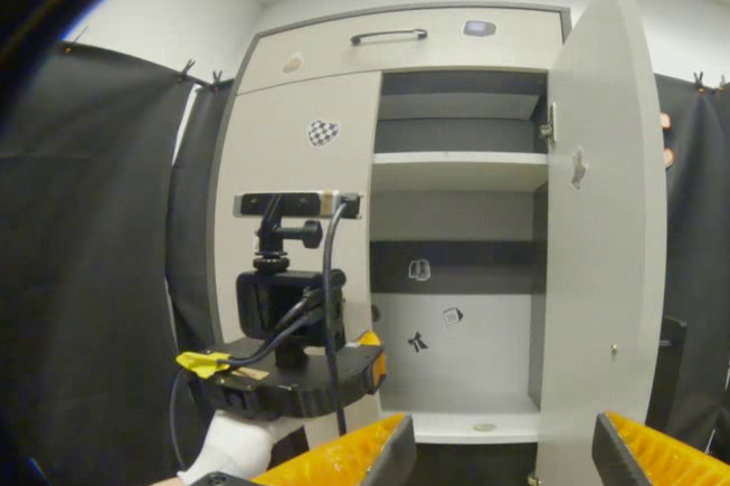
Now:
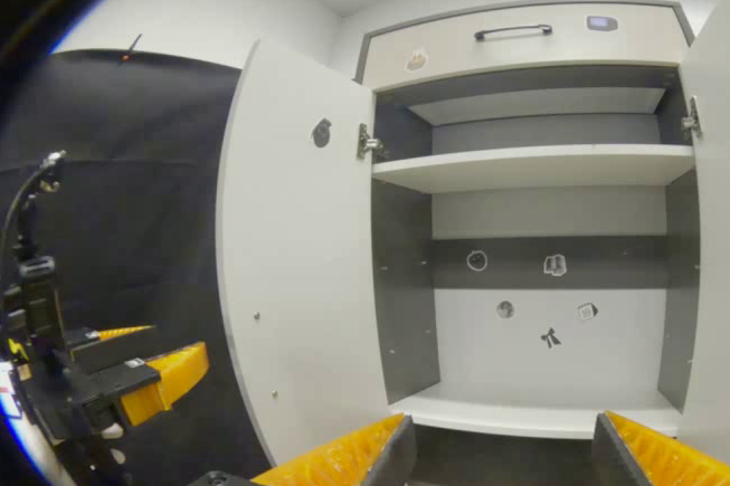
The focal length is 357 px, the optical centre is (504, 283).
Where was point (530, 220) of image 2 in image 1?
[396, 225]
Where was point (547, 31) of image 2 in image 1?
[422, 36]
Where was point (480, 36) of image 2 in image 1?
[356, 40]
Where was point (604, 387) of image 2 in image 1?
[472, 391]
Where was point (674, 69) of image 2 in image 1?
[544, 76]
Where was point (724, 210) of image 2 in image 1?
[568, 219]
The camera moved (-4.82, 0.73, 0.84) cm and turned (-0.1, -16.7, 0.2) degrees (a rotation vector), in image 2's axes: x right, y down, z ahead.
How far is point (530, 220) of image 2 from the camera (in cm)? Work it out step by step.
Match in image 1: (396, 225)
Lens distortion: too large to triangulate
Estimated depth ≈ 53.3 cm
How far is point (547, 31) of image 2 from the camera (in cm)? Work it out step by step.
Match in image 1: (422, 36)
Lens distortion: too large to triangulate
Estimated depth ≈ 29.0 cm
